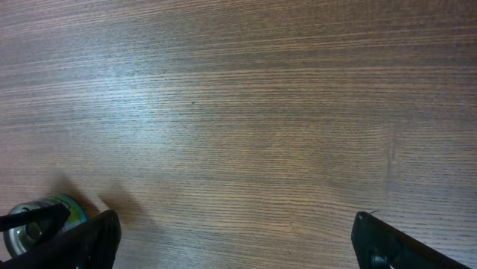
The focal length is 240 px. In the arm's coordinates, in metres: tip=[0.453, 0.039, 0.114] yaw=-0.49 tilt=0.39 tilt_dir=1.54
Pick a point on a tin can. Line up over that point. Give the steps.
Tin can: at (20, 236)
Going straight down, the gripper lands at: (261, 161)
Error right in the image ≈ -0.231 m
Error up in the image ≈ -0.078 m
Image right, in the arm's axes = (cos(yaw), sin(yaw)) = (cos(-0.49), sin(-0.49)) = (0.882, -0.471)
Image up, in the arm's axes = (-sin(yaw), cos(yaw)) = (0.471, 0.882)
Move = error right × image right + error up × image up = -0.231 × (0.882, -0.471) + (-0.078) × (0.471, 0.882) = (-0.240, 0.040) m
New position = tip + move = (0.453, 0.039) + (-0.240, 0.040) = (0.213, 0.079) m
Distance to move = √((-0.240)² + 0.040²) = 0.243 m
Lined up before moving (within 0.02 m)? 0.243 ≥ 0.02, so no
